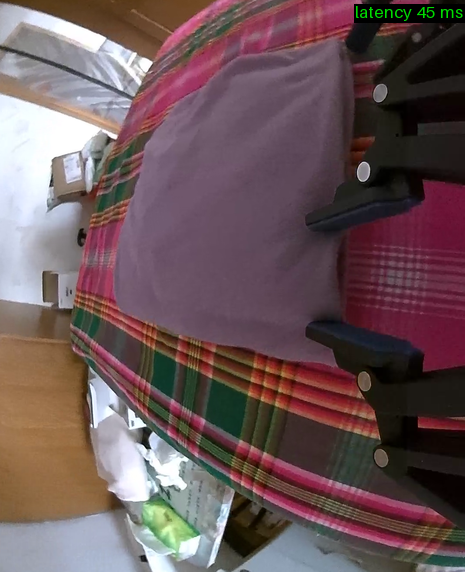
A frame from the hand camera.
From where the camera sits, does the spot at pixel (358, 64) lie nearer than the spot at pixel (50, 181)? yes
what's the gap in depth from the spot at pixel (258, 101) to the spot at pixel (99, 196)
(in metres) 0.288
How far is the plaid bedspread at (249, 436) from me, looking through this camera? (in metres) 0.160
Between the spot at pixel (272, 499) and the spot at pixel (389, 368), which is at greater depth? spot at pixel (272, 499)
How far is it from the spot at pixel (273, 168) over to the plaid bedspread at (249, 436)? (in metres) 0.166
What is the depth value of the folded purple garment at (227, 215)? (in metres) 0.145
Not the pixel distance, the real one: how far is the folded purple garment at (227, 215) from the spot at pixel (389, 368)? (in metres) 0.112
